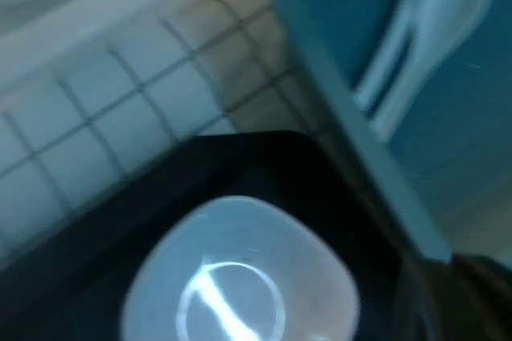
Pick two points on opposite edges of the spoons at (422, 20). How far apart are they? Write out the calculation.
Actual size ≈ 5.0 cm
Edge pixels: (398, 2), (458, 47)
Size in pixels = √((458 − 398)² + (47 − 2)²) = 75 px
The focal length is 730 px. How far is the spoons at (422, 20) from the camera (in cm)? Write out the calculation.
Distance = focal length × actual size / size in pixels = 730 × 5.0 / 75 = 48.7 cm
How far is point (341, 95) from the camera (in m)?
0.40
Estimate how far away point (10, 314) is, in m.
0.40
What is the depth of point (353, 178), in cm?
47.8
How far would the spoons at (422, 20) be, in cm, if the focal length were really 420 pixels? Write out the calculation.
Distance = focal length × actual size / size in pixels = 420 × 5.0 / 75 = 28.0 cm
